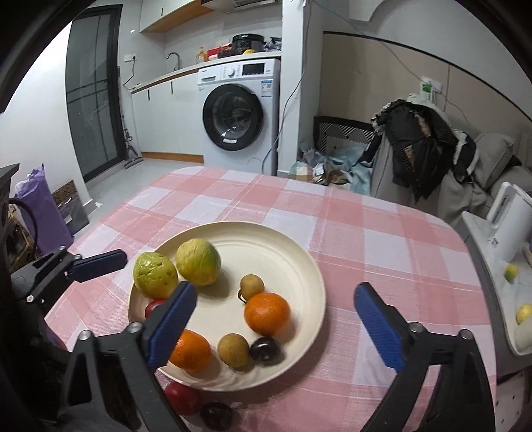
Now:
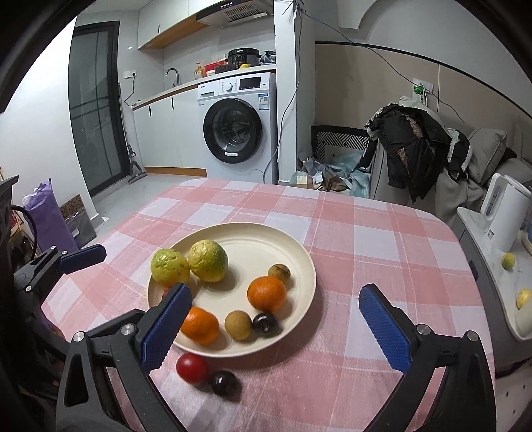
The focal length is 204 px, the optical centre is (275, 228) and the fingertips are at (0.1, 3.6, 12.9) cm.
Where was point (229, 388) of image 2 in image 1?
[224, 421]
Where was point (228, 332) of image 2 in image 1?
[222, 358]
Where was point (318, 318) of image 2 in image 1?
[325, 341]
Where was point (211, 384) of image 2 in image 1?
[204, 417]
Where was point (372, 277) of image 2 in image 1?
[384, 292]
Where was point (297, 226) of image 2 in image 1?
[300, 227]
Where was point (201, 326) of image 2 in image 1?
[190, 352]
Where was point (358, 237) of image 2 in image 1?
[369, 243]
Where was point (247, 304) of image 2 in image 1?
[245, 325]
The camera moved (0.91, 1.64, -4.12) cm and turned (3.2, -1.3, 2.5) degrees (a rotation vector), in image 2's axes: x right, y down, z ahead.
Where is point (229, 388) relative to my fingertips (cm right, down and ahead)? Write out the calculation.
In image 1: (224, 421)
Lens distortion: too large to triangulate
Depth by eye ~ 12.9 cm
Right of the camera ~ -3.8 cm
Down from the camera ~ 13.4 cm
From the fingertips = (right, down, depth) - fingertips = (-3.8, 13.4, 12.9) - (0.1, 3.6, 12.9) = (-3.9, 9.8, 0.0) cm
Between the fingers? no
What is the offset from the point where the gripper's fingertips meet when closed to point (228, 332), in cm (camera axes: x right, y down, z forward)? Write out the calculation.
In image 1: (222, 358)
Lens distortion: too large to triangulate
Depth by eye ~ 17.4 cm
Right of the camera ~ -4.5 cm
Down from the camera ~ 9.9 cm
From the fingertips = (right, down, depth) - fingertips = (-4.5, 9.9, 17.4) - (0.1, 3.6, 12.9) = (-4.6, 6.3, 4.5) cm
Between the fingers? no
